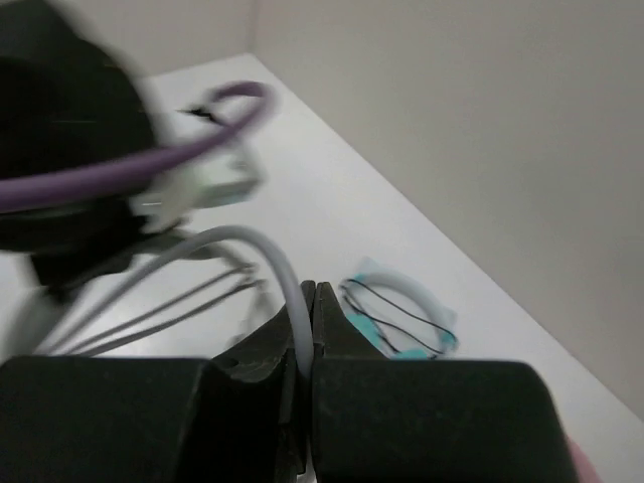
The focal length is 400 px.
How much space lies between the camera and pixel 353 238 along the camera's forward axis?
0.65 m

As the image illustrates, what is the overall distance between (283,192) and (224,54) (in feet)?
1.24

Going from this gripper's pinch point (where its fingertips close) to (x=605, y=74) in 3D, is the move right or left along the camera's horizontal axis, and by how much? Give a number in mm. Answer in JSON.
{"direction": "right", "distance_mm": 310}

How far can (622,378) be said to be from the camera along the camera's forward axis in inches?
23.26

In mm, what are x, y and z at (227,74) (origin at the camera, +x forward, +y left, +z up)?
(801, 210, 334)

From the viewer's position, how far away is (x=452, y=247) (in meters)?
0.70

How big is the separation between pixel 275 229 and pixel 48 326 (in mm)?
379

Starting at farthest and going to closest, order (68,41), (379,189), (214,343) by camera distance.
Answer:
(379,189) > (214,343) > (68,41)

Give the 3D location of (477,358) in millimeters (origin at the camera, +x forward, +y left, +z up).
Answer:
(587, -219, -179)

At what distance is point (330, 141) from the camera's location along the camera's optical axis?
0.77 meters

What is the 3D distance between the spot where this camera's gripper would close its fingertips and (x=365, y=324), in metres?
0.36

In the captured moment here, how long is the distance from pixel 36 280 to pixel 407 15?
0.56 metres

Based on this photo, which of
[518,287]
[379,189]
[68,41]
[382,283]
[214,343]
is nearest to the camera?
[68,41]

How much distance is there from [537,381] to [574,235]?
0.60m

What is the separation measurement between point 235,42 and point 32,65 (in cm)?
80.7

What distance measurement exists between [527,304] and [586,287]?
104mm

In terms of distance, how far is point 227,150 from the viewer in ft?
0.74

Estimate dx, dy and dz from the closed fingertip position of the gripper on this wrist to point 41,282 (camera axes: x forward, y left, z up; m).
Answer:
(0.084, 0.167, -0.007)

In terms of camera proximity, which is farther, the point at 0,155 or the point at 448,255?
the point at 448,255

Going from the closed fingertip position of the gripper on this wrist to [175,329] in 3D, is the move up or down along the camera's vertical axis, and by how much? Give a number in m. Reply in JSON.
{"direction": "down", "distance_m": 0.095}

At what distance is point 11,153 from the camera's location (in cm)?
12.5

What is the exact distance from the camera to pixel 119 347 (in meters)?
0.47

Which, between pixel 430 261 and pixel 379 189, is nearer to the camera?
pixel 430 261

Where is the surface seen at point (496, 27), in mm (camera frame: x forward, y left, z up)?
(490, -208, 264)

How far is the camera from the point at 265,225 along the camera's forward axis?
0.62 m

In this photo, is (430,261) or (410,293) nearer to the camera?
(410,293)

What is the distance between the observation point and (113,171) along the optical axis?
0.12 metres
